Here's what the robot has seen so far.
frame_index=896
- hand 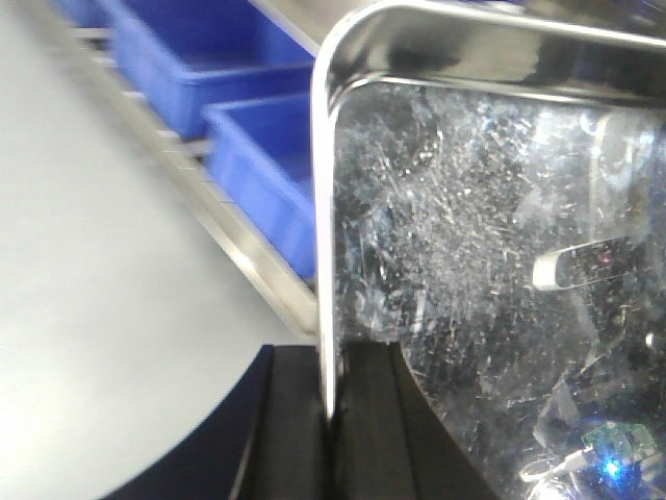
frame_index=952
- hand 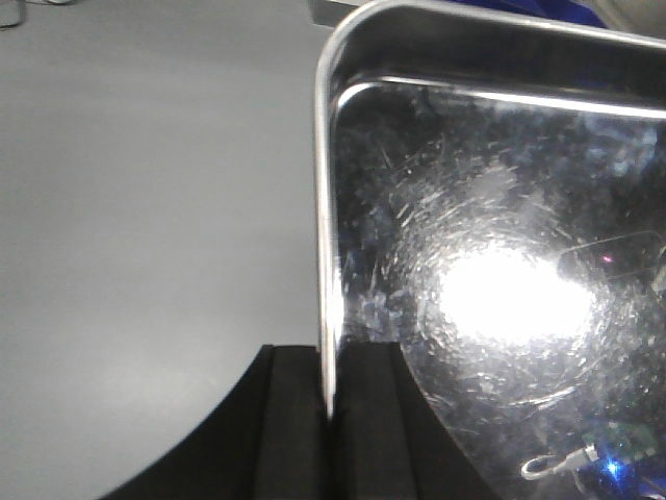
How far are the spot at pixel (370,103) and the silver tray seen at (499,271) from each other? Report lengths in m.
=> 0.066 metres.
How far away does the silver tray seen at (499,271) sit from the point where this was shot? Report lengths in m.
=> 0.161 metres.
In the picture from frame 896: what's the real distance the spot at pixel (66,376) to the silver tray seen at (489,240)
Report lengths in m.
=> 1.024 metres.
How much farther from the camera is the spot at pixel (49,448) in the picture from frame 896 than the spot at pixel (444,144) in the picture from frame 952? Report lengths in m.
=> 0.806 metres.
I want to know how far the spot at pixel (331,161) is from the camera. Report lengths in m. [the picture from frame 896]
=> 0.153 metres.
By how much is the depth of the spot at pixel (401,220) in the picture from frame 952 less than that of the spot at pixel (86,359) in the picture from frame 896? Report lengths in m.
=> 0.848 metres.
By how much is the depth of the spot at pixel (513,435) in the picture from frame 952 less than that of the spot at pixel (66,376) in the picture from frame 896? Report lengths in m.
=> 0.832 metres.
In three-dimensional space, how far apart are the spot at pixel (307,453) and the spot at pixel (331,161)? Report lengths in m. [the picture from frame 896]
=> 0.088 metres.
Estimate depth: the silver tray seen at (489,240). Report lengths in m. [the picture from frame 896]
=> 0.162 metres.
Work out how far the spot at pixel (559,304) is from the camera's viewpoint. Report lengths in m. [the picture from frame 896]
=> 0.172 metres.
